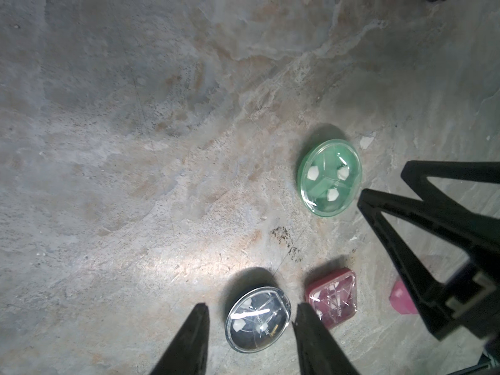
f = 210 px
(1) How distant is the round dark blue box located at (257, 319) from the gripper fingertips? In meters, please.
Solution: about 0.160 m
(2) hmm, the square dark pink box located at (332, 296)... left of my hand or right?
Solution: right
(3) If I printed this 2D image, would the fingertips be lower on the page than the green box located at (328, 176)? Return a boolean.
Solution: true
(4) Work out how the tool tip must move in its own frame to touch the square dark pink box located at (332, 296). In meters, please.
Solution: 0.098 m right, 0.135 m down and 0.112 m forward
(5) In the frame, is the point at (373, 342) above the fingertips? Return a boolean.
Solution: false
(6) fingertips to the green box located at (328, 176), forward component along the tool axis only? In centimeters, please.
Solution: about 15.3 cm
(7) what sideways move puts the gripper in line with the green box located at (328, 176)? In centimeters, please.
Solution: 8.5 cm right
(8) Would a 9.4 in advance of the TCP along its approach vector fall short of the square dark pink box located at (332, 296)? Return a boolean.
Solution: false
